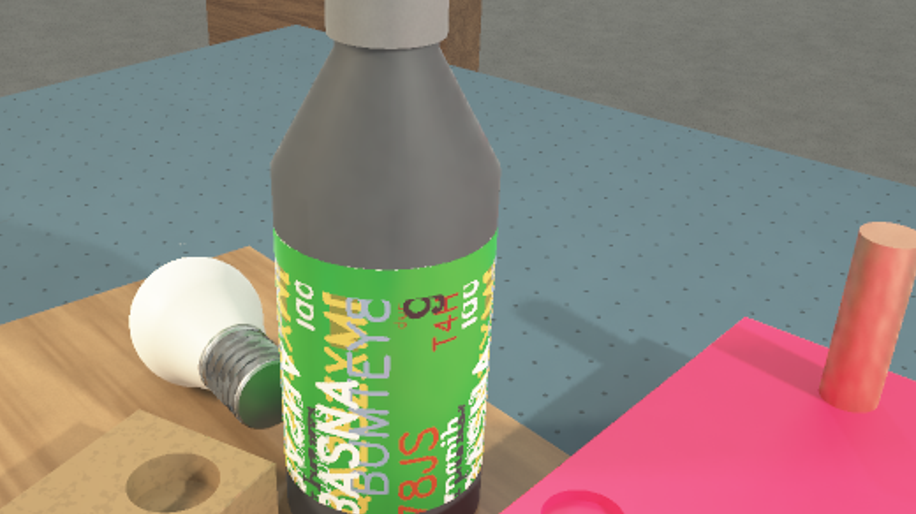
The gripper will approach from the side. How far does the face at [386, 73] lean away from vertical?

29 deg.

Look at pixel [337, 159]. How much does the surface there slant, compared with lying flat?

61 deg.

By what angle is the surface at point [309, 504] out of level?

89 deg.

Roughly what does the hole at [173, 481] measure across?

2.6 centimetres.

